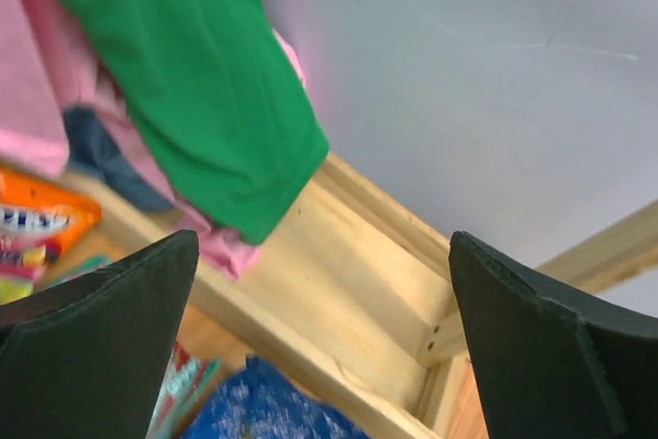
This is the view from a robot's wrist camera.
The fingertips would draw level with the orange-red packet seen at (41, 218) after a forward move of 14cm.
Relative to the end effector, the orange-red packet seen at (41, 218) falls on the left.
